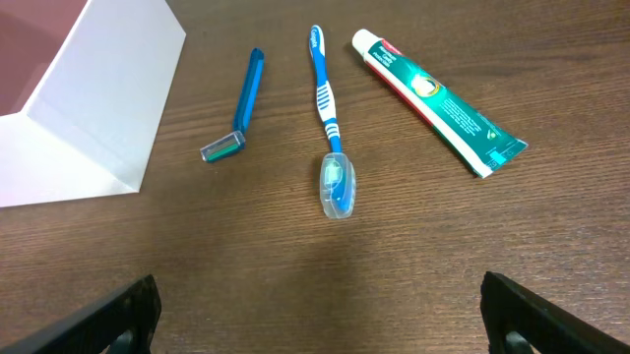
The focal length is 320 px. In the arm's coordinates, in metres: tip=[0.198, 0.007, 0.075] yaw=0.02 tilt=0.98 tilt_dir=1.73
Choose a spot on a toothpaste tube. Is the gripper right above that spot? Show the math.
Toothpaste tube: at (486, 147)
Going straight down, the gripper lands at: (345, 324)
Gap right in the image ≈ 0.091 m
Gap up in the image ≈ 0.095 m
Image right, in the arm's axes = (cos(yaw), sin(yaw)) = (cos(0.02), sin(0.02)) = (1.000, 0.020)
Image up, in the arm's axes = (-sin(yaw), cos(yaw)) = (-0.020, 1.000)
Move = gap right × image right + gap up × image up = 0.091 × (1.000, 0.020) + 0.095 × (-0.020, 1.000) = (0.089, 0.097) m
Target = tip + move = (0.198, 0.007) + (0.089, 0.097) = (0.287, 0.104) m
Length of the move = √(0.089² + 0.097²) = 0.132 m
Lined up (within 0.02 m)? 0.132 ≥ 0.02, so no
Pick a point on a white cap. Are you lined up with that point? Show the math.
White cap: at (364, 39)
Going straight down, the gripper lands at: (345, 324)
Gap right in the image ≈ 0.026 m
Gap up in the image ≈ 0.196 m
Image right, in the arm's axes = (cos(yaw), sin(yaw)) = (cos(0.02), sin(0.02)) = (1.000, 0.020)
Image up, in the arm's axes = (-sin(yaw), cos(yaw)) = (-0.020, 1.000)
Move = gap right × image right + gap up × image up = 0.026 × (1.000, 0.020) + 0.196 × (-0.020, 1.000) = (0.022, 0.197) m
Target = tip + move = (0.198, 0.007) + (0.022, 0.197) = (0.220, 0.204) m
Length of the move = √(0.022² + 0.197²) = 0.198 m
Lined up (within 0.02 m)? 0.198 ≥ 0.02, so no
